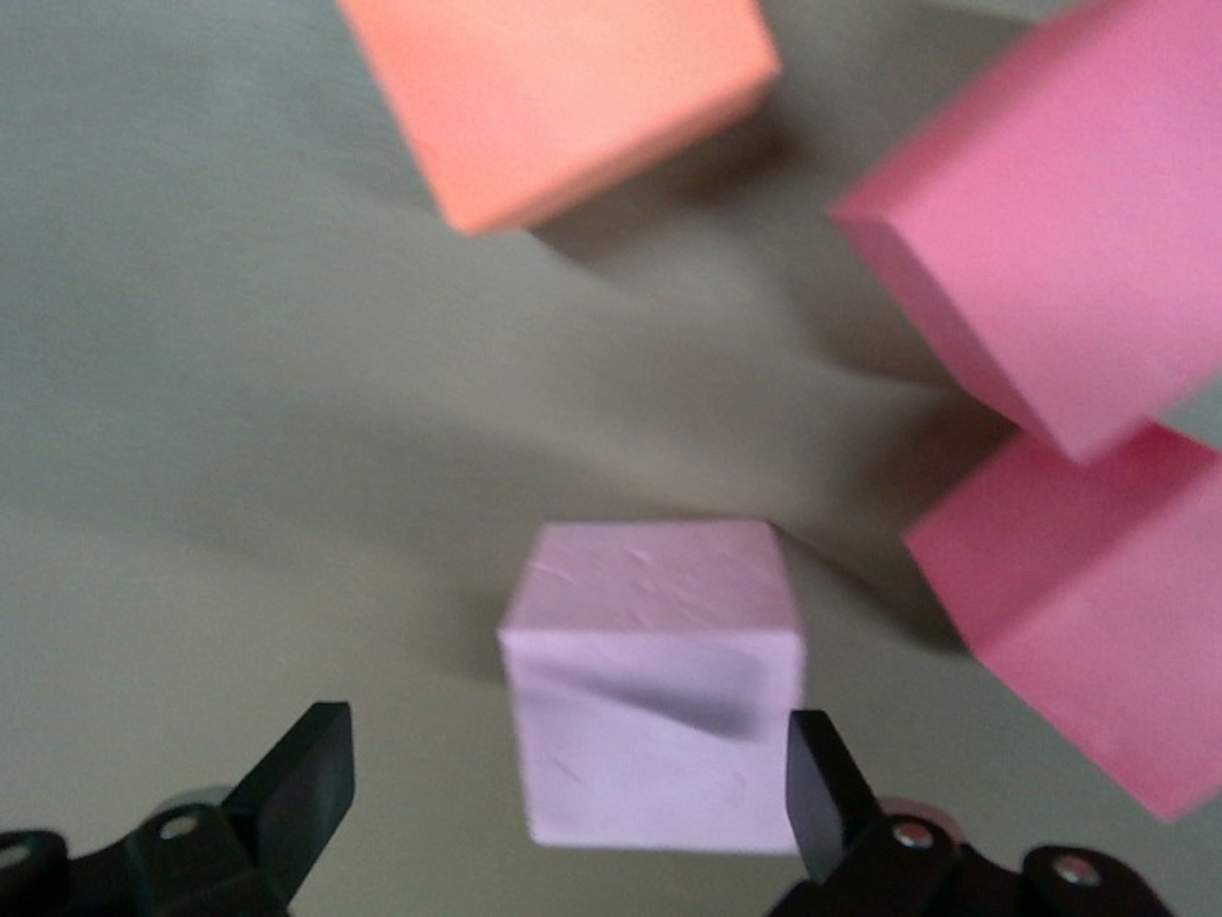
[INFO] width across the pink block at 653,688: 6.4 cm.
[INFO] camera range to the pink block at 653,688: 15.9 cm.
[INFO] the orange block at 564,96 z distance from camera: 12.5 cm.
